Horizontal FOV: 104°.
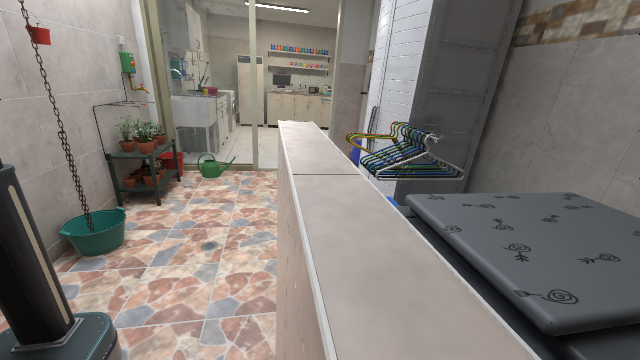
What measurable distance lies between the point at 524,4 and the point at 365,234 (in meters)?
1.668

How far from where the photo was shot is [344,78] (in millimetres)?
3217

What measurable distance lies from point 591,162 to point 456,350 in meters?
1.311

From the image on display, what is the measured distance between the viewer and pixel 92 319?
104.1 centimetres

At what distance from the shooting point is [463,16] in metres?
1.198

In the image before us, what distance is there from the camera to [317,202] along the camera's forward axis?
27.0cm

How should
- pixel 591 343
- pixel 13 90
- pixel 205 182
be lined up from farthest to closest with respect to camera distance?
pixel 205 182 > pixel 13 90 > pixel 591 343

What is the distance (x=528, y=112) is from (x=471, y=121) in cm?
25.6

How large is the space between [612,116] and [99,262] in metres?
2.753

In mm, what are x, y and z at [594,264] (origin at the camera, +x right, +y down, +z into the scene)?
(491, 151, 449)

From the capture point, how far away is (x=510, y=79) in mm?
1303

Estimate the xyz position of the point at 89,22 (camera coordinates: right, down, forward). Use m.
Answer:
(-1.804, -1.233, 1.966)

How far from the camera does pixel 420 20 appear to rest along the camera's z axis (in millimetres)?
1223

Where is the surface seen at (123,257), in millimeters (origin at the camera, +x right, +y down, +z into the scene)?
(-1351, 533, 1726)

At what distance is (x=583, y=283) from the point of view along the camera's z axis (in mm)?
401

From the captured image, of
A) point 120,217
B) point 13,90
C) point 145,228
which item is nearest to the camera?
point 13,90

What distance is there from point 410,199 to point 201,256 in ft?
5.391

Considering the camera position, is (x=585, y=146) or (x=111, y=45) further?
(x=111, y=45)

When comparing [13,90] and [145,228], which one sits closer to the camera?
[13,90]

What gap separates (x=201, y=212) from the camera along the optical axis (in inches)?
92.36

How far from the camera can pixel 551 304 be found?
355mm

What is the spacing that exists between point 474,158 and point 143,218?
2.603 meters

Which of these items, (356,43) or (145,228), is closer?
(145,228)
